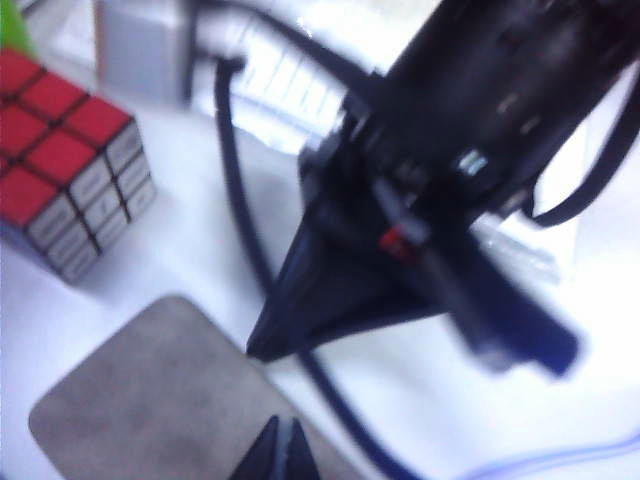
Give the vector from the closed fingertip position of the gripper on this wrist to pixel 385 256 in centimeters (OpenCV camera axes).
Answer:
(2.5, -3.4, 2.9)

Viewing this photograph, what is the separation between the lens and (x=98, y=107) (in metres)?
0.164

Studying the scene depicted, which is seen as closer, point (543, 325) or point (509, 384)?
point (543, 325)

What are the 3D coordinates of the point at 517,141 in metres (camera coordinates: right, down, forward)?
(0.049, -0.026, 0.117)

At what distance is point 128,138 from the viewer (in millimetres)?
170

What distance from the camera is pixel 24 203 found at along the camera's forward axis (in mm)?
146

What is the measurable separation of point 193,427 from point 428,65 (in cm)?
13.3

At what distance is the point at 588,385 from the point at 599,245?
0.081 m

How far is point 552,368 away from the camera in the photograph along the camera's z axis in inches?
3.04

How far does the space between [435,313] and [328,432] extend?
82 millimetres

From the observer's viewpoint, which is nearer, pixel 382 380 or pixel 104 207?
pixel 104 207

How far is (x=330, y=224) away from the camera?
12.0 cm

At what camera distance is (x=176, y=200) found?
217mm

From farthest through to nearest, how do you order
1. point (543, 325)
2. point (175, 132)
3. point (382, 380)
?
point (175, 132)
point (382, 380)
point (543, 325)

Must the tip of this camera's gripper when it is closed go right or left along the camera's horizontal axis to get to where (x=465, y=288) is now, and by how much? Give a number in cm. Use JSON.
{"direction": "right", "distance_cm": 3.6}

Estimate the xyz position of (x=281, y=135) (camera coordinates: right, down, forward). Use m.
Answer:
(-0.025, -0.056, 0.240)

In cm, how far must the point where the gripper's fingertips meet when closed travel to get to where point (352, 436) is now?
10.8

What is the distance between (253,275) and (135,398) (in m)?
0.075

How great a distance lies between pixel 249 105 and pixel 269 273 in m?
0.094

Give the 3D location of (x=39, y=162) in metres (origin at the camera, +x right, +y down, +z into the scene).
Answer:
(-0.096, -0.026, 0.152)

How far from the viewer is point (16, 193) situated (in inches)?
5.76

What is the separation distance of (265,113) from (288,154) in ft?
0.086

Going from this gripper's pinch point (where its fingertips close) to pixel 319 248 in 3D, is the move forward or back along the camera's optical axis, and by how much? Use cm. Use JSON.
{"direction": "forward", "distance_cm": 4.7}

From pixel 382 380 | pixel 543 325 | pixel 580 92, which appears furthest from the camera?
pixel 382 380

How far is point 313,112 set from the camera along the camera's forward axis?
9.79 inches

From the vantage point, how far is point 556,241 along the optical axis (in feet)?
0.827

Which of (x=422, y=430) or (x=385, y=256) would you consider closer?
(x=385, y=256)
